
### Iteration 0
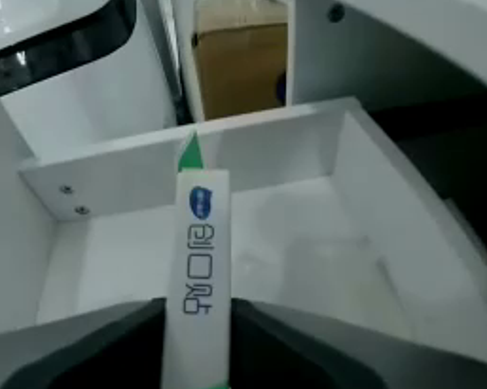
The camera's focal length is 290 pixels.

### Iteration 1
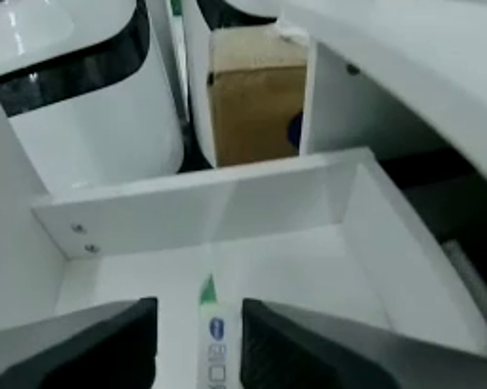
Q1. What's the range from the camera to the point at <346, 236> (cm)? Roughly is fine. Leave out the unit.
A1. 28

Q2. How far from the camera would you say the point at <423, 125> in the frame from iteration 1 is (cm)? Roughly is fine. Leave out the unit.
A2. 26

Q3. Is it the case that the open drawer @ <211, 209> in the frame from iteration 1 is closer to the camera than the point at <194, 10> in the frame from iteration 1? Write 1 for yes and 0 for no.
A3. 1

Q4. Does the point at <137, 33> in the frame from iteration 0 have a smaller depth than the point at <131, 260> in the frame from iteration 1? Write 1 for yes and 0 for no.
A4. 0

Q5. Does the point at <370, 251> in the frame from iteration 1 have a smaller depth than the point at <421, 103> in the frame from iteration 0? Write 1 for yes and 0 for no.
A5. 1

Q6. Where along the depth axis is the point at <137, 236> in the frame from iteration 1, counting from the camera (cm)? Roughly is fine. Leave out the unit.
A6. 26

